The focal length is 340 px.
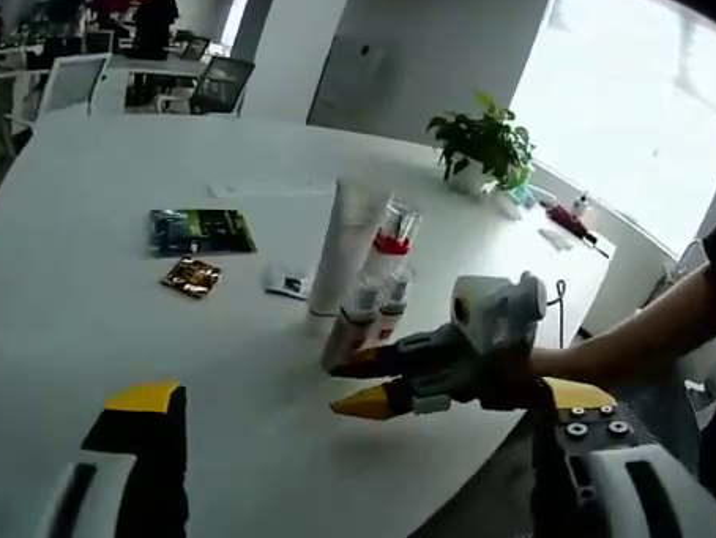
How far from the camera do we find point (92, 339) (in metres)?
0.250

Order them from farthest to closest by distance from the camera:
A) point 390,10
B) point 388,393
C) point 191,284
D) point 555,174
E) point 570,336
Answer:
point 390,10, point 555,174, point 570,336, point 191,284, point 388,393

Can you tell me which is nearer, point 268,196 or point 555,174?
point 268,196

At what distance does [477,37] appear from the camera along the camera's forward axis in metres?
2.214

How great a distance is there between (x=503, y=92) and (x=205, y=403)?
2795 mm

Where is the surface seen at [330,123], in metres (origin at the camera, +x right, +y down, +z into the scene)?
(-0.326, -1.668, 3.586)

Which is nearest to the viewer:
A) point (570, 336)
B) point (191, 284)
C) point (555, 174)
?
point (191, 284)

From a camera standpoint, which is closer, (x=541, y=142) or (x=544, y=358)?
(x=544, y=358)

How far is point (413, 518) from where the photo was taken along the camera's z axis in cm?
22.4

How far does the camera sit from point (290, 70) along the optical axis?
2.567 m

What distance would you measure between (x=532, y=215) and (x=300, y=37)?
247.8 cm

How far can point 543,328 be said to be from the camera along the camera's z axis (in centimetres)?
53.3

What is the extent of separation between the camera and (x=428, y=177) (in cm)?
112.3

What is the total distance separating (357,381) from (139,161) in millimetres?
612

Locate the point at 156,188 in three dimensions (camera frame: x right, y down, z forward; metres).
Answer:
(-0.362, -0.135, 0.507)

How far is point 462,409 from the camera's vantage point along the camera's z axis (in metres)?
0.342

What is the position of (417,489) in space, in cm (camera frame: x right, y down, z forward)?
(5.1, 20.0, 24.9)

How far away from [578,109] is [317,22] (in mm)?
2323

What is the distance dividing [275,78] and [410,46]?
135.6 cm

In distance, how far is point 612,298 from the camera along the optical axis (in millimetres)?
1912

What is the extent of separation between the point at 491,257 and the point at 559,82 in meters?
2.183

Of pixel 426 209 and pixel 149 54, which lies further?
pixel 149 54

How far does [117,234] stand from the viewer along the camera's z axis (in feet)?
1.249
